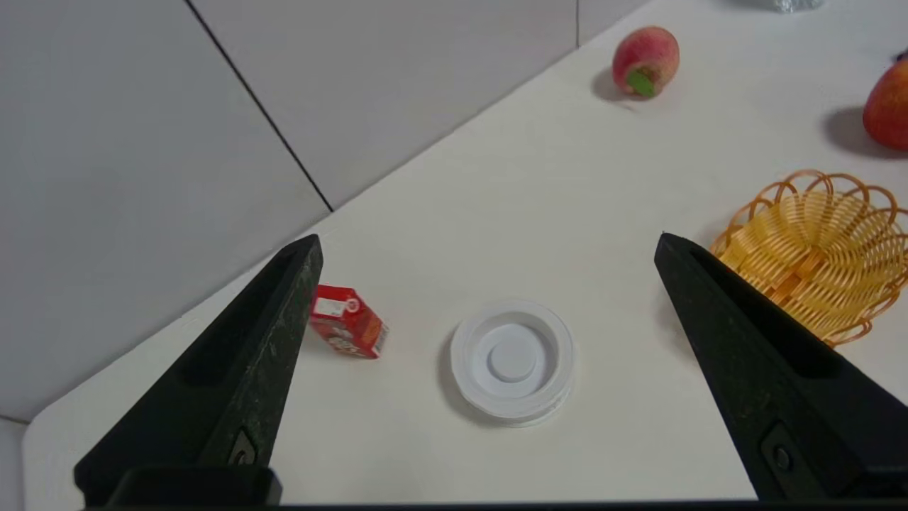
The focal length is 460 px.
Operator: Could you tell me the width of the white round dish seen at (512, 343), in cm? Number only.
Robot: 10.1
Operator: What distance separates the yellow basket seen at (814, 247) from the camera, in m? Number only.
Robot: 0.375
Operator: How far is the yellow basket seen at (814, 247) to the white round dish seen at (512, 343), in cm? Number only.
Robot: 26.3
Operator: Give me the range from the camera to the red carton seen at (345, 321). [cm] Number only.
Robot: 38.1
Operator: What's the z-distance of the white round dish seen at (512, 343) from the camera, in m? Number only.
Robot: 0.399
